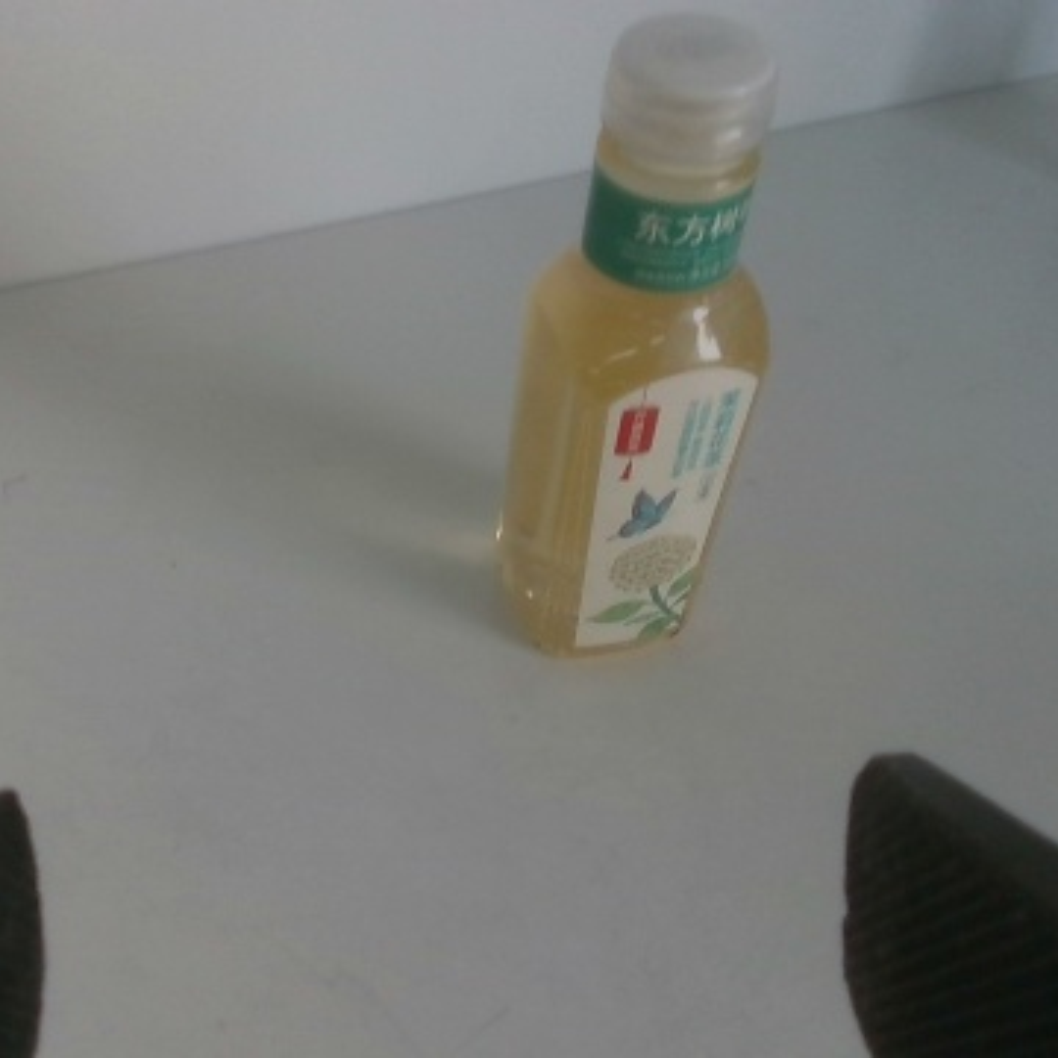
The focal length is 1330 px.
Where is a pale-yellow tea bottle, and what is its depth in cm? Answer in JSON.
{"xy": [650, 339], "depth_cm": 33.6}
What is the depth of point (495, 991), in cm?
36.6
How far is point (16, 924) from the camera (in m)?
0.111
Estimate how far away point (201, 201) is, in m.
0.593
